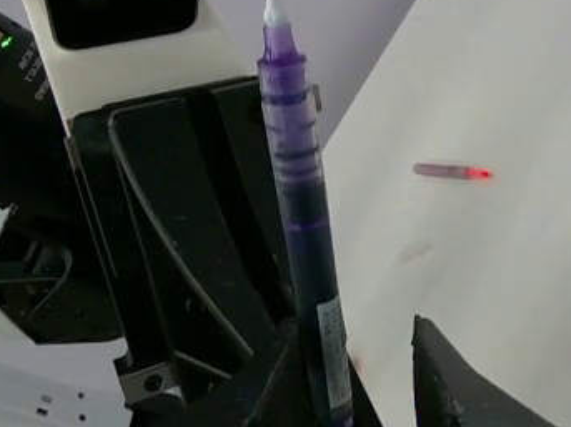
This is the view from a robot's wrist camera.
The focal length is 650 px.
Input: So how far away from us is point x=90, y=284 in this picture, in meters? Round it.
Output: 0.30
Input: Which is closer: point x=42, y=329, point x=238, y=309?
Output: point x=238, y=309
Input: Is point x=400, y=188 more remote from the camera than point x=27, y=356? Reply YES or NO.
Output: NO.
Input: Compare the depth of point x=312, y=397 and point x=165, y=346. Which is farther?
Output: point x=165, y=346
